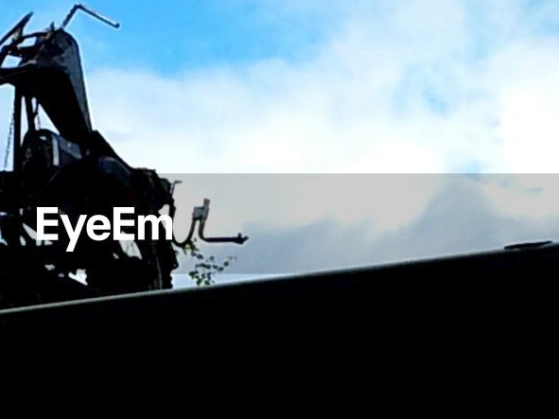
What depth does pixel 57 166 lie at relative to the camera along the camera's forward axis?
39.7 feet

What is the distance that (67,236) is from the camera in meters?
12.1

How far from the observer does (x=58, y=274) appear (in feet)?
28.7

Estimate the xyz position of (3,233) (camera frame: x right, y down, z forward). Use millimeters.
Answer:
(-2110, 180, 12146)

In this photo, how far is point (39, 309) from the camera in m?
5.14

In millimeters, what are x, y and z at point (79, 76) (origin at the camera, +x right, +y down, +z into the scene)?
(-1626, -1087, 12991)

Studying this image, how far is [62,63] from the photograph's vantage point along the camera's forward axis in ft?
41.7

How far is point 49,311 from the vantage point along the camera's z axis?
5154mm

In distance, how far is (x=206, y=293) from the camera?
5.05 m

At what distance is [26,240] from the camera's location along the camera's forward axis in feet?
40.1

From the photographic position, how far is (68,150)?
12460 millimetres
